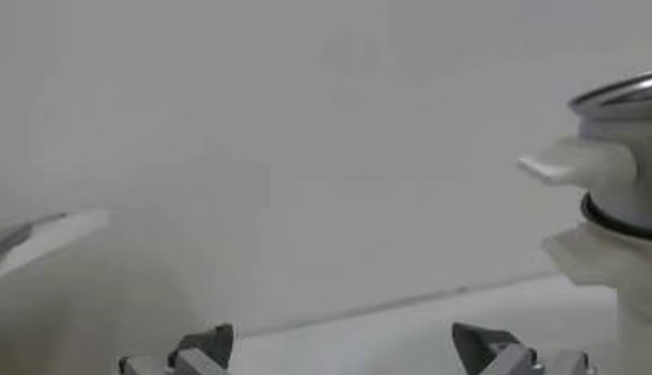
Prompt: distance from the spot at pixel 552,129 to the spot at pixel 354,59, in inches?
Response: Approximately 9.6 inches

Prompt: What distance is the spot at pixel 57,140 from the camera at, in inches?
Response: Approximately 27.5 inches

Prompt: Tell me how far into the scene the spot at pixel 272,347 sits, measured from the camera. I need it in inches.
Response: Approximately 25.4 inches

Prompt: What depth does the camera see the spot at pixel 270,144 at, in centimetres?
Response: Approximately 67.3 centimetres

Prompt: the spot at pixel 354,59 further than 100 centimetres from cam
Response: No

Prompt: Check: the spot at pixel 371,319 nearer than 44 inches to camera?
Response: Yes

